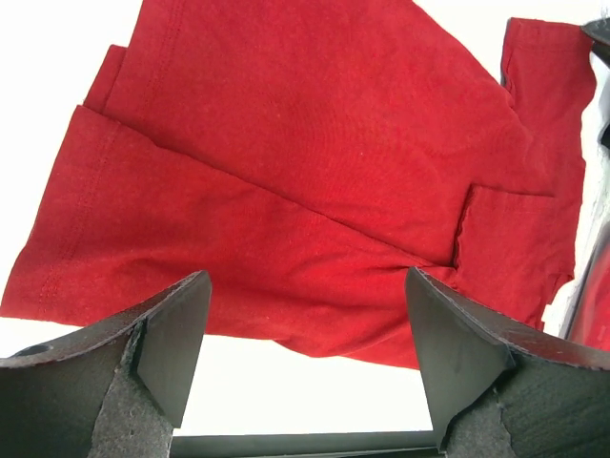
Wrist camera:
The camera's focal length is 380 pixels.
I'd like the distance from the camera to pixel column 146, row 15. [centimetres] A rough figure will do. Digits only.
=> 24
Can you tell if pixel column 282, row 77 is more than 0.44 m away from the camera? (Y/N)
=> N
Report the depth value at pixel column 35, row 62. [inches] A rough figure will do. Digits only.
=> 9
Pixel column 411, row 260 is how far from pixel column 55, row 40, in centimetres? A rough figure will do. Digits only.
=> 34
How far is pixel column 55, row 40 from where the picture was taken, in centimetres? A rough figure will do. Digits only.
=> 22
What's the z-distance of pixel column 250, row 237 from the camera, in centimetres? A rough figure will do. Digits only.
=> 29
